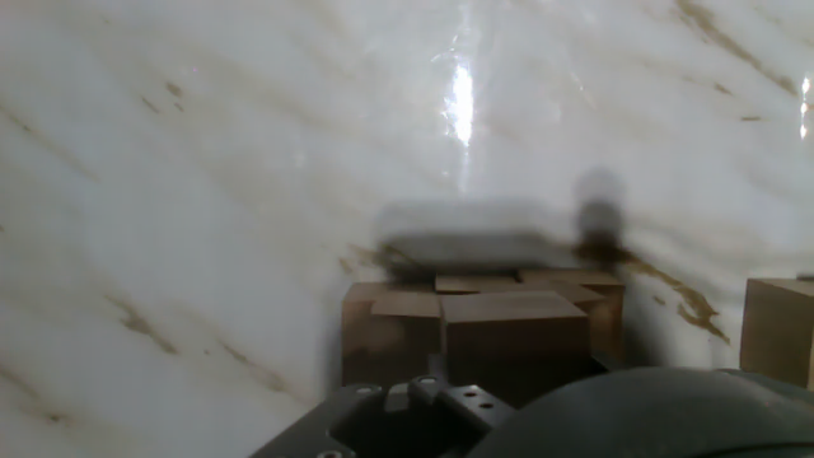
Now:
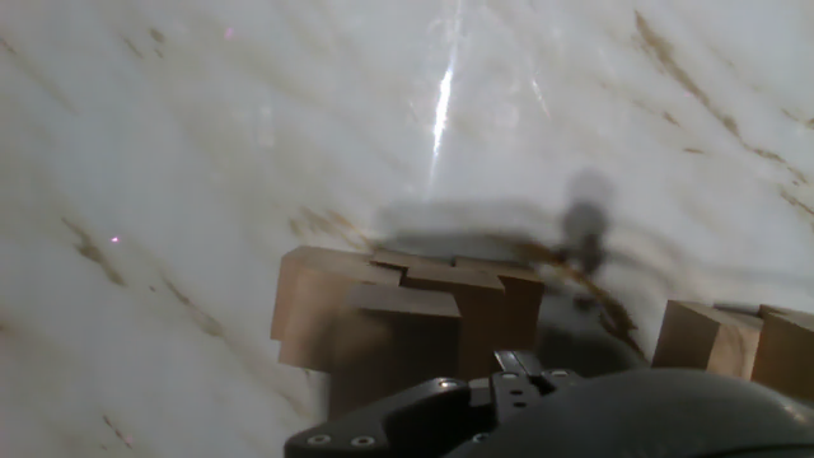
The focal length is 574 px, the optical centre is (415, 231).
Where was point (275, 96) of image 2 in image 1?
[302, 132]
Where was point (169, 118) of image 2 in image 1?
[197, 173]
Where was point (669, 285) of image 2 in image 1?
[746, 264]
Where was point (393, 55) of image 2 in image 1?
[419, 69]
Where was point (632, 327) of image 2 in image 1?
[713, 313]
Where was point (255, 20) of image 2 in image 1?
[269, 57]
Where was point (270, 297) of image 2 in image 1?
[328, 341]
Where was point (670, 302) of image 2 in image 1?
[750, 280]
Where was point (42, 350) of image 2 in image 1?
[102, 432]
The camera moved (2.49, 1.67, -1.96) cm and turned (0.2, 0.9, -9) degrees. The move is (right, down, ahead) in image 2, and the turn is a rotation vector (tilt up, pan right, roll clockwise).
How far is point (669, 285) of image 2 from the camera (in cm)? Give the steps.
Match in image 1: (746, 264)
Lens distortion: small
With the camera's turn undone = (746, 264) rotated by (-0.2, -0.9, 9) degrees = (725, 316)
Disparity in x = 725 - 669 = 56 px
Pixels from centre = 725 - 415 = 310 px
Depth = (focal length * move right - pixels from centre * move ahead) / disparity = (574 * 2.49 - 310 * (-1.96)) / 56 = (1429.26 - (-607.6)) / 56 = 2036.86 / 56 = 36.4 cm
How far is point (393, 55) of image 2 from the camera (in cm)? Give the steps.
Match in image 1: (419, 69)
Lens distortion: small
With the camera's turn undone = (419, 69) rotated by (-0.2, -0.9, 9) degrees = (435, 73)
Disparity in x = 435 - 393 = 42 px
Pixels from centre = 435 - 415 = 20 px
Depth = (focal length * move right - pixels from centre * move ahead) / disparity = (574 * 2.49 - 20 * (-1.96)) / 42 = (1429.26 - (-39.2)) / 42 = 1468.46 / 42 = 35.0 cm
